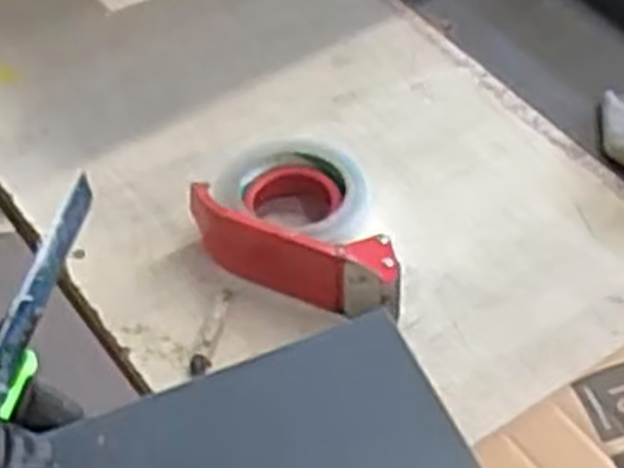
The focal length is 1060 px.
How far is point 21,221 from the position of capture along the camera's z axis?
83.5cm

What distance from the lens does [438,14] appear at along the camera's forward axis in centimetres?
92.8

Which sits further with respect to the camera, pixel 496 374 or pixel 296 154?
pixel 296 154

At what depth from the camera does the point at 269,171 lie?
2.543 ft

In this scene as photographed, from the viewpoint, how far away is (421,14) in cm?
91.9

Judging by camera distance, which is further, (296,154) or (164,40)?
(164,40)

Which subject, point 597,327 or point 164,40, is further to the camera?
point 164,40

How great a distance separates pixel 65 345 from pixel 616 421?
50.4cm

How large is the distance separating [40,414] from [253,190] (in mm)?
291

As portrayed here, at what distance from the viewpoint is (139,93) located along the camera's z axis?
35.03 inches

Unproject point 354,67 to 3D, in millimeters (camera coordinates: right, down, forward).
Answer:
(36, -138, 885)

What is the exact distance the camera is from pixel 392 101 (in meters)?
0.867

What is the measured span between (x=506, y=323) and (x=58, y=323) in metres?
0.376

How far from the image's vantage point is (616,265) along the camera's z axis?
2.421 ft

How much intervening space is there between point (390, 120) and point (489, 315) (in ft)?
0.671

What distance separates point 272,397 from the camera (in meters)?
0.514

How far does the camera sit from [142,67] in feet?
2.923

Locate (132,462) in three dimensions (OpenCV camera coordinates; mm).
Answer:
(-86, 110, 519)

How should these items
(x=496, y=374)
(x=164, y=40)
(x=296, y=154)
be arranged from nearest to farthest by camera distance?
(x=496, y=374) → (x=296, y=154) → (x=164, y=40)

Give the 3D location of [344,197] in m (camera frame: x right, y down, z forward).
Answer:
(0.023, -0.026, 0.748)

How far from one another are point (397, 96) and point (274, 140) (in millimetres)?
129

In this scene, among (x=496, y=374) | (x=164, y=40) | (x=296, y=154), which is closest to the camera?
(x=496, y=374)
